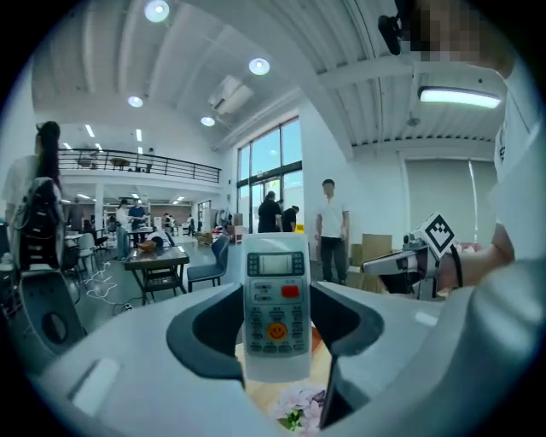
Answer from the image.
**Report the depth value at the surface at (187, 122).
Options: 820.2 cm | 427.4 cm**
427.4 cm

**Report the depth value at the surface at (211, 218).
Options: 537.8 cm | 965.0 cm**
537.8 cm

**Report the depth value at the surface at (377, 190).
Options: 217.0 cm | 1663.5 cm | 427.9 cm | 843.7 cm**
217.0 cm

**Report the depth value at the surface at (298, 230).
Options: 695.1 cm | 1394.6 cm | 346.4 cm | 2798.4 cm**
346.4 cm

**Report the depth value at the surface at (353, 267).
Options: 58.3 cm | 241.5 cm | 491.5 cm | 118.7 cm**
241.5 cm

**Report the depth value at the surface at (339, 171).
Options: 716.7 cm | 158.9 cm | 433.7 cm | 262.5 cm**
262.5 cm

